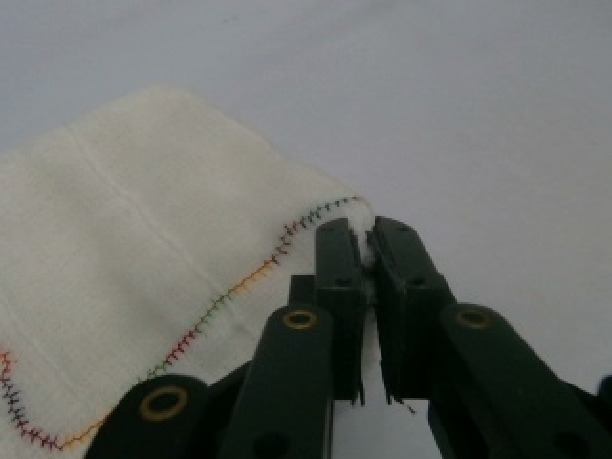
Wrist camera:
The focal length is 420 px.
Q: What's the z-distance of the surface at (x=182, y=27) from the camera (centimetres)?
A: approximately 21.2 centimetres
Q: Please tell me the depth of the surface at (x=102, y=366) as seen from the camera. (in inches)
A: approximately 3.8 inches
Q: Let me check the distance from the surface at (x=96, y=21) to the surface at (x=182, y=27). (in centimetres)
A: approximately 4.3 centimetres
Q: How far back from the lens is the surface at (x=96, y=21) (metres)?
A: approximately 0.211 metres
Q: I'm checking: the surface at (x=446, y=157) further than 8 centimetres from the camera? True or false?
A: true
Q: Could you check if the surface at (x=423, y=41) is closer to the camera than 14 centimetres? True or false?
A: false
